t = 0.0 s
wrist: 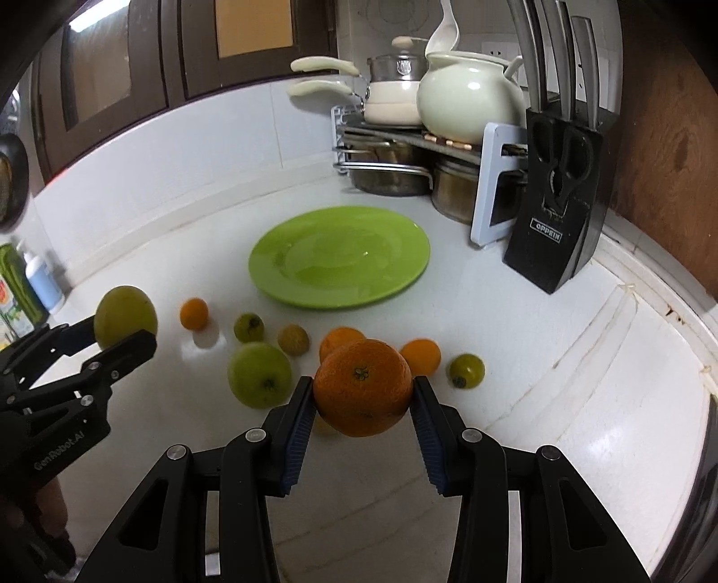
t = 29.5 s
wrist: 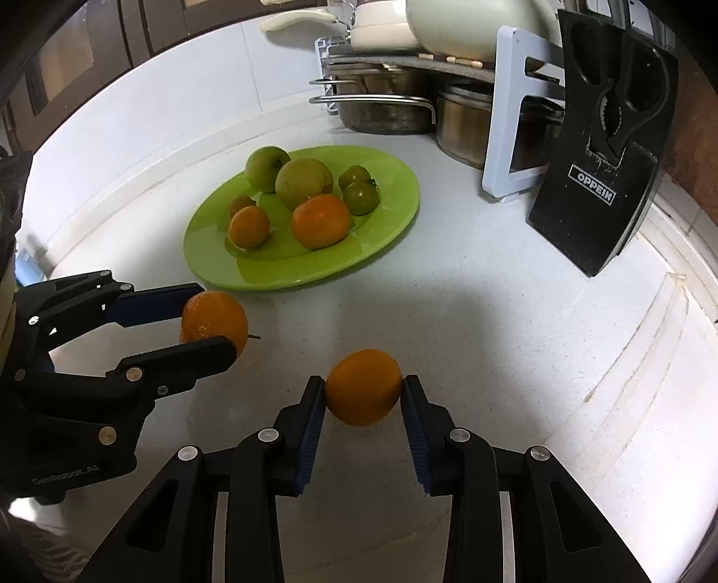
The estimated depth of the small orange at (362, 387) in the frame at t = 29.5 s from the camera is 11 cm.
